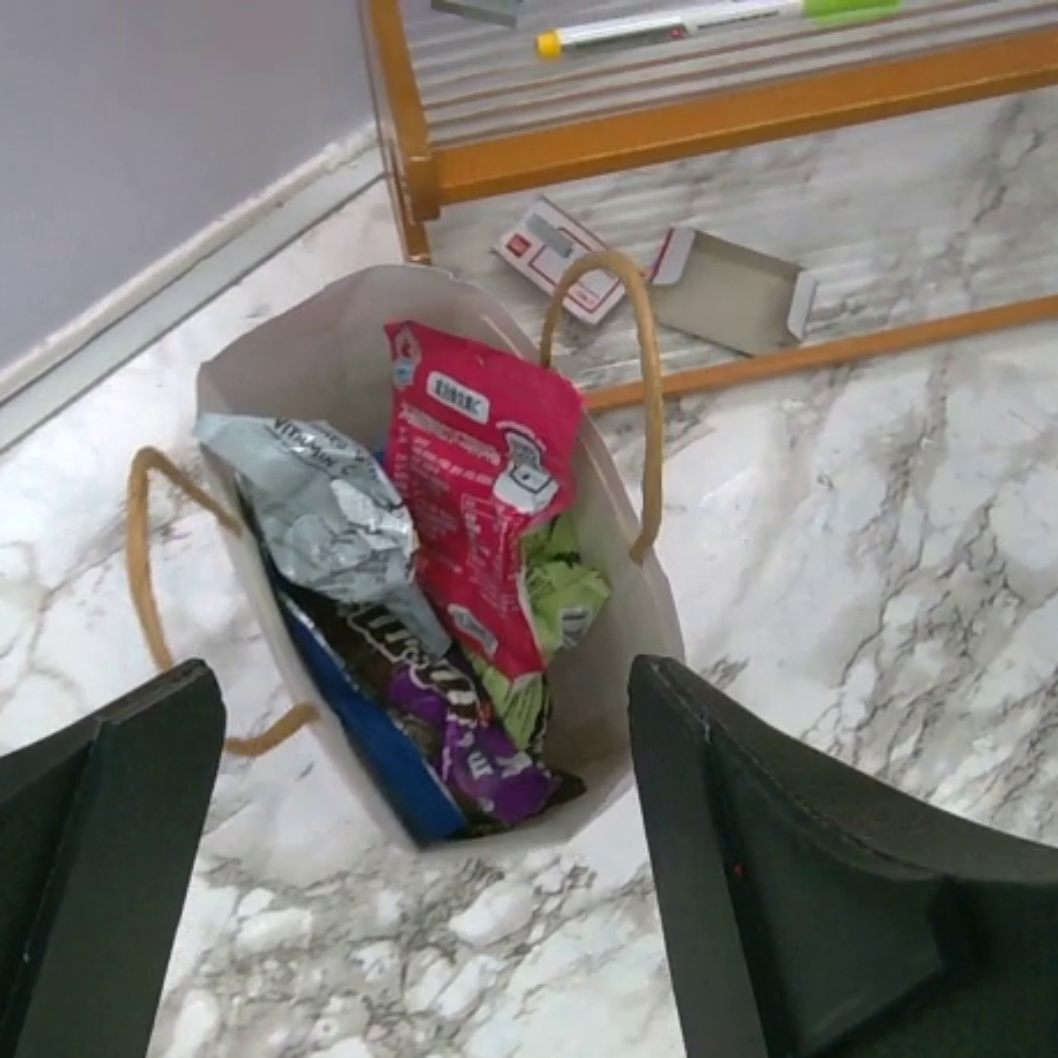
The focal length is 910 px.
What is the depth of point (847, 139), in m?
0.504
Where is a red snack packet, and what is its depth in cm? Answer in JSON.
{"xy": [487, 425], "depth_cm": 26.3}
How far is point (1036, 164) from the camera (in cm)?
49.8
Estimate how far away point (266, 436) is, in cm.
24.8
